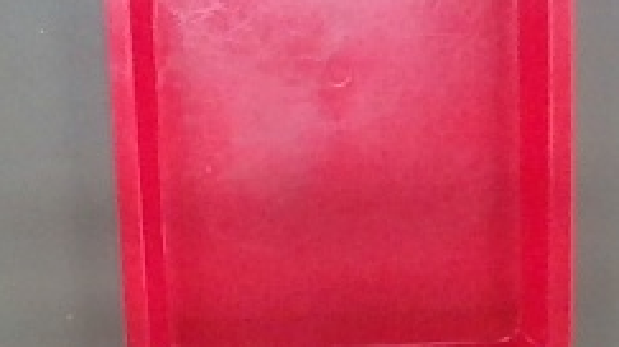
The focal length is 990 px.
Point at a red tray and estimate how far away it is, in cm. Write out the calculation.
Pixel: (337, 3)
Opposite edges: (114, 127), (570, 106)
Size in pixels = sqrt((570 - 114)^2 + (127 - 106)^2) = 456 px
Real size: about 26.4 cm
Distance = focal length * real size / size in pixels = 990 * 26.4 / 456 = 57.3 cm
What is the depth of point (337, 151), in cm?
59.9
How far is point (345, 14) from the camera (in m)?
0.587
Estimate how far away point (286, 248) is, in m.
0.608
